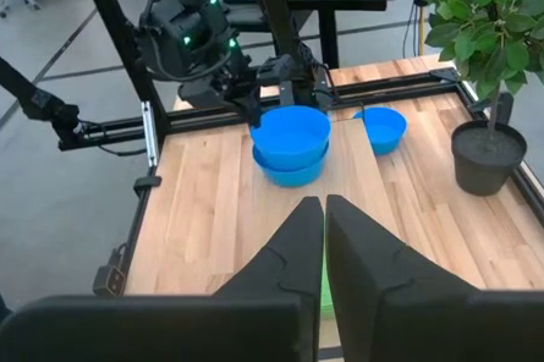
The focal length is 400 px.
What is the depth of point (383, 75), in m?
1.044
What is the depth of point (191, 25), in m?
0.452
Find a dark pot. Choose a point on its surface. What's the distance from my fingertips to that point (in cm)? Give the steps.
Where the fingertips would meet: pixel (324, 212), depth ≈ 10.9 cm
Dark pot: pixel (489, 158), depth ≈ 67.2 cm
Forward = object depth - fingertip depth = 67.2 - 10.9 = 56.3 cm
Right of the fingertips ≈ 33.5 cm
Down from the fingertips ≈ 0.4 cm
Distance = sqrt(forward^2 + right^2 + down^2) = sqrt(56.3^2 + 33.5^2 + 0.4^2) = 65.5 cm
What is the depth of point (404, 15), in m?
2.967
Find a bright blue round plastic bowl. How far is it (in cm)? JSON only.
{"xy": [385, 122], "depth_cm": 84.8}
